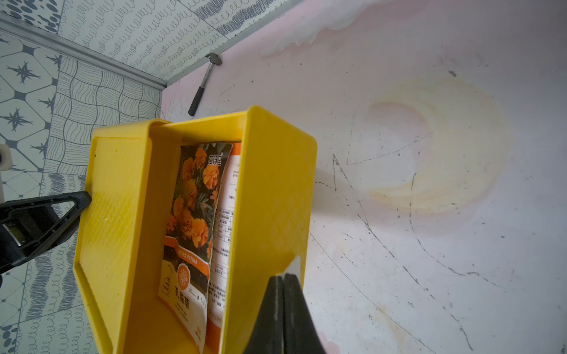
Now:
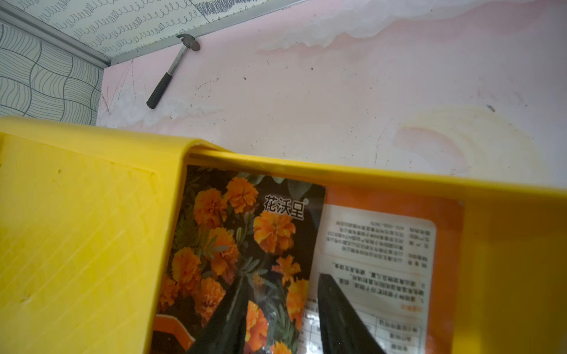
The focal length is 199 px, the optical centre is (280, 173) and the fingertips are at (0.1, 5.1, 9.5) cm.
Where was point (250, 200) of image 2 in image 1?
[203, 160]
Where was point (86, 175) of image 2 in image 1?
[124, 149]
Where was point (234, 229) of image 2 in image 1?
[195, 178]
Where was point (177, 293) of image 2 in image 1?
[175, 223]
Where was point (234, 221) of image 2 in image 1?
[196, 174]
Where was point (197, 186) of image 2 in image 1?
[184, 158]
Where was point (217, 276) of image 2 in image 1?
[188, 207]
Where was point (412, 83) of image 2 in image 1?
[381, 62]
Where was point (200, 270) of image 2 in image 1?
[183, 206]
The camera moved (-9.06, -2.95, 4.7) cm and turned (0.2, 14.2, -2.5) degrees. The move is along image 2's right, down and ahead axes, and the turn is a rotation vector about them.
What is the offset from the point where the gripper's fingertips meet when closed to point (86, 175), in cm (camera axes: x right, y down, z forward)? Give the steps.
Same point in image 1: (124, 149)
Lens distortion: small
Without the rotation = (124, 149) rotated by (-0.2, -14.2, 2.5) degrees = (24, 133)
Disparity in x = 24 − 86 = -62 px
Pixels from centre = 24 − 280 = -256 px
Depth = (focal length × move right − pixels from centre × move ahead) / disparity = (199 × (-9.06) − (-256) × 4.7) / (-62) = (-1802.94 − (-1203.2)) / (-62) = -599.74 / (-62) = 9.7 cm
Right of the camera = (x − centre x) × depth / focal length = (86 − 280) × 9.7 / 199 = -9.5 cm
Down from the camera = (y − centre y) × depth / focal length = (175 − 173) × 9.7 / 199 = 0.1 cm
From the fingertips = (right, down, depth) − fingertips = (-9.5, 0.1, 9.7) − (0.1, 5.1, 9.5) = (-9.6, -5.0, 0.2) cm
If I closed now, would that point be between the fingertips? no
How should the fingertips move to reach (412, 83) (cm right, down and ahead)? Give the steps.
Same point in image 1: (381, 62)
Lens distortion: small
Without the rotation = (381, 62) rotated by (-0.2, -14.2, 2.5) degrees = (329, 76)
Disparity in x = 329 − 412 = -83 px
Pixels from centre = 329 − 280 = 49 px
Depth = (focal length × move right − pixels from centre × move ahead) / disparity = (199 × (-9.06) − 49 × 4.7) / (-83) = (-1802.94 − 230.3) / (-83) = -2033.24 / (-83) = 24.5 cm
Right of the camera ≈ 16.3 cm
Down from the camera ≈ -10.3 cm
From the fingertips = (right, down, depth) − fingertips = (16.3, -10.3, 24.5) − (0.1, 5.1, 9.5) = (16.2, -15.4, 15.0) cm
If I closed now, would that point be between the fingertips? no
